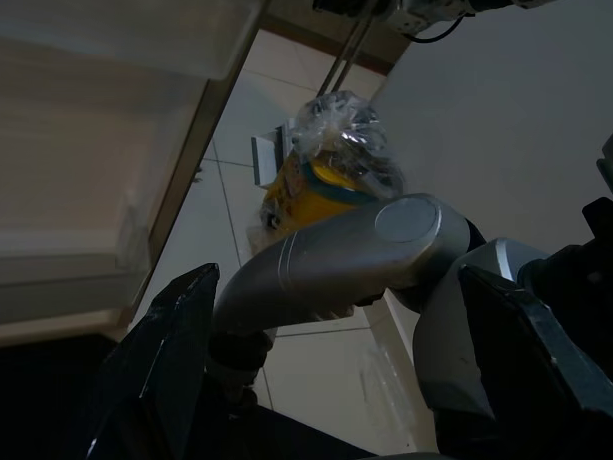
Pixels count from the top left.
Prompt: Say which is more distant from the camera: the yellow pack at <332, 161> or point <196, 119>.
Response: yellow pack at <332, 161>

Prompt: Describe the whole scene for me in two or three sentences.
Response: A dim, tilted indoor view shows dark gripper fingers at the bottom edges and a smooth grey robot arm segment crossing the middle. Behind it, a yellow item in clear plastic wrapping sits on a light tiled floor next to a plain wall. A pale, translucent-looking structure fills the left side.

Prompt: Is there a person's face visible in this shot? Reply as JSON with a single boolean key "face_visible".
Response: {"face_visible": false}

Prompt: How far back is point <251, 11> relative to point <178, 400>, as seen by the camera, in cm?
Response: 21.0

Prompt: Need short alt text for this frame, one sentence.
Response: A grey robot arm segment in front of a plastic-wrapped yellow item on a tiled floor in a dim room.

